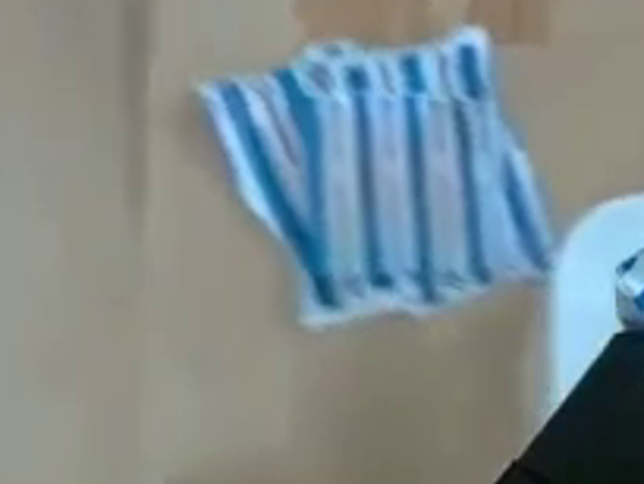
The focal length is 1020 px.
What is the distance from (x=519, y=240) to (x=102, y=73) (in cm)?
13.8

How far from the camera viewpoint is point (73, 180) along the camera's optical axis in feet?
1.081

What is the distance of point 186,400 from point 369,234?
0.234 ft

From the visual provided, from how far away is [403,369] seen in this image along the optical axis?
1.043 ft

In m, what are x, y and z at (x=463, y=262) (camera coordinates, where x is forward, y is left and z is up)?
(0.323, -0.045, -0.006)

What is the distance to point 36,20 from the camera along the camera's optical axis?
1.120ft

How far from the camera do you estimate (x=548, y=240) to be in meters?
0.326

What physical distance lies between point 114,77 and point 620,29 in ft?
0.543

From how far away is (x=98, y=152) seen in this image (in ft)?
1.088

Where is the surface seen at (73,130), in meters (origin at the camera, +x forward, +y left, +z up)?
(0.333, 0.071, 0.034)

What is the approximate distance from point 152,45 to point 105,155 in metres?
0.038

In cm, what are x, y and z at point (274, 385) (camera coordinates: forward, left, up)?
(31.7, 1.2, -4.2)

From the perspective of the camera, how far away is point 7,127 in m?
0.333

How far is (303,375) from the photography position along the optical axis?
31.7 centimetres

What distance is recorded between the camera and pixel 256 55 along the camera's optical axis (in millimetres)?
340

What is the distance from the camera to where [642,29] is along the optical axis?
0.346 meters

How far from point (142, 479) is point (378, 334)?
3.02 inches

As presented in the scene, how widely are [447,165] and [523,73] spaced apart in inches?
1.71
